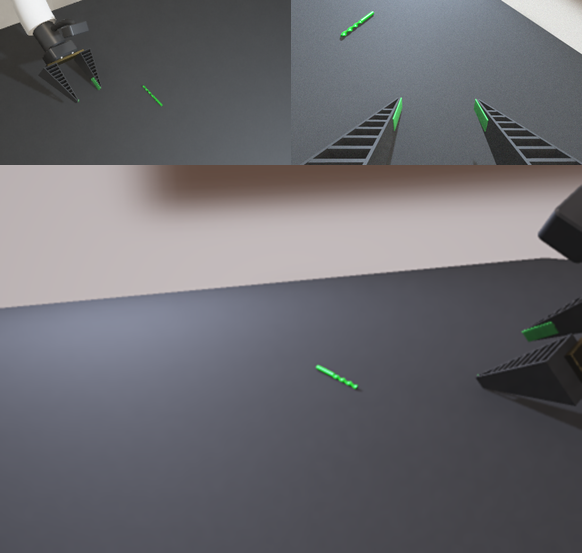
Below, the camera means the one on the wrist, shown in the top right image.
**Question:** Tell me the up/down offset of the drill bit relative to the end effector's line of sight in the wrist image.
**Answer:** 6.9 centimeters up

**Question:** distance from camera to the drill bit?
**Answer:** 17.7 centimeters

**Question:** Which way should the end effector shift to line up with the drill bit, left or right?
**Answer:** left

